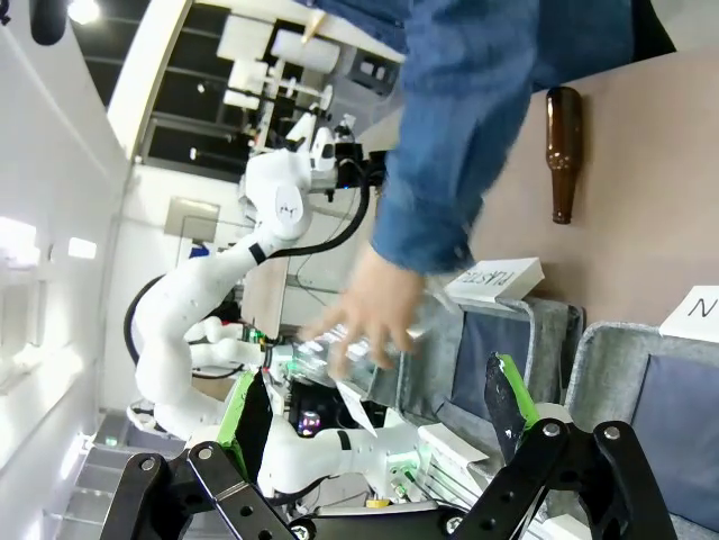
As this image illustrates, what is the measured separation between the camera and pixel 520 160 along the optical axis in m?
0.608

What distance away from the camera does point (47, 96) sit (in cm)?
197.7

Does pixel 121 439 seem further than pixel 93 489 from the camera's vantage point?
Yes

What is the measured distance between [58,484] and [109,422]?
1.851 meters

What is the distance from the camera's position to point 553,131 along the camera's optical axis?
1.605ft

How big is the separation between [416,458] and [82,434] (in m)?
4.574

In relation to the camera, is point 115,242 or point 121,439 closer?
point 121,439

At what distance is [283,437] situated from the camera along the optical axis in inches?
33.42

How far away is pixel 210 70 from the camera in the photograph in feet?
16.413

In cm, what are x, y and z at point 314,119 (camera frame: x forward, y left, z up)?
(202.1, 23.9, 81.8)

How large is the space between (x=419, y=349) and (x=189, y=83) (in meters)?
5.856

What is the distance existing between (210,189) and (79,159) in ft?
8.281

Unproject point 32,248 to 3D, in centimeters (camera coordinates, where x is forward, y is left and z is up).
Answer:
(227.1, 236.2, 20.9)

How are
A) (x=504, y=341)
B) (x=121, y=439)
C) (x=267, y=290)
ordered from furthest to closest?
(x=121, y=439) → (x=267, y=290) → (x=504, y=341)

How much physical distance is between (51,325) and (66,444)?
1318mm

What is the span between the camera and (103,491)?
9.662 ft

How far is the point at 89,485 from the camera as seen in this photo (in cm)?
293.2

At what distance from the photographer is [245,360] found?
6.439ft

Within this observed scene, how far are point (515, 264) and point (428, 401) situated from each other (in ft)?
0.975

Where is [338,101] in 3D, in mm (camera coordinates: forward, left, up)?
(4266, 234, 1943)

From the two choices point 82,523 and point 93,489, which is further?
point 93,489

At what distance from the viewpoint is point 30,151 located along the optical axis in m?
1.973

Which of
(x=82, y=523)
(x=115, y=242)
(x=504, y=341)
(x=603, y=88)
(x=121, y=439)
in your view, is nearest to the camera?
(x=603, y=88)
